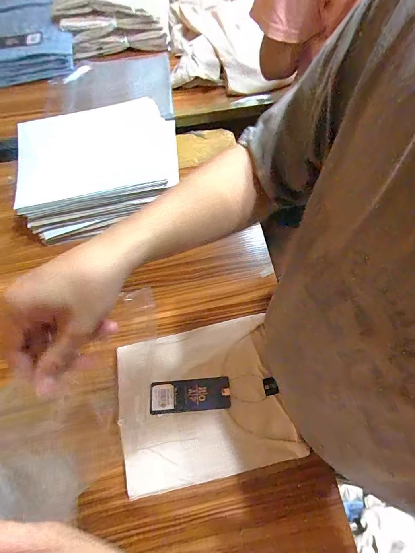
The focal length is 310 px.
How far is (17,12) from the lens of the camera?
0.775 m

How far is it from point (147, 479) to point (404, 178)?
0.464 m

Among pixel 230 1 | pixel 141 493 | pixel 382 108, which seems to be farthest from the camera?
pixel 230 1

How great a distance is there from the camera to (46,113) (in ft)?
2.588

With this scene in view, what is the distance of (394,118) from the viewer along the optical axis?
0.192 m

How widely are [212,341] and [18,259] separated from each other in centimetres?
40.5

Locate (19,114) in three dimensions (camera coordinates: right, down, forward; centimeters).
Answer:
(-45.4, -39.3, 76.3)

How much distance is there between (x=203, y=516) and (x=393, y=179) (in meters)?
0.480

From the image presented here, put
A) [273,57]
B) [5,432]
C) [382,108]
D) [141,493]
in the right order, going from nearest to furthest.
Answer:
[382,108]
[5,432]
[141,493]
[273,57]

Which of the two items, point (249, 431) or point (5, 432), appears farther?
point (249, 431)

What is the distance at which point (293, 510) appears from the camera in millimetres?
437

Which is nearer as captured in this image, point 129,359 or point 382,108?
point 382,108

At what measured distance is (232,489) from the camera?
1.476 feet

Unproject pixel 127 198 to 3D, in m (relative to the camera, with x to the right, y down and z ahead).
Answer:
(-0.140, -0.137, 0.548)

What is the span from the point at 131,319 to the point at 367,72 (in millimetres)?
473

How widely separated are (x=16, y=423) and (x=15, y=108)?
2.628 ft

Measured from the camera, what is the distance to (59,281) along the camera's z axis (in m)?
0.256

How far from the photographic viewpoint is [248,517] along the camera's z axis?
1.425 ft

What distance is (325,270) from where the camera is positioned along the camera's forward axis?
0.896ft

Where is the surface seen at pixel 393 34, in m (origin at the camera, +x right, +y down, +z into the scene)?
(0.119, -0.155, 0.195)

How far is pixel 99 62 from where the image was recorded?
32.67 inches

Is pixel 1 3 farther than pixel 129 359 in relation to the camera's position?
Yes

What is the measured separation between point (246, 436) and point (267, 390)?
72mm
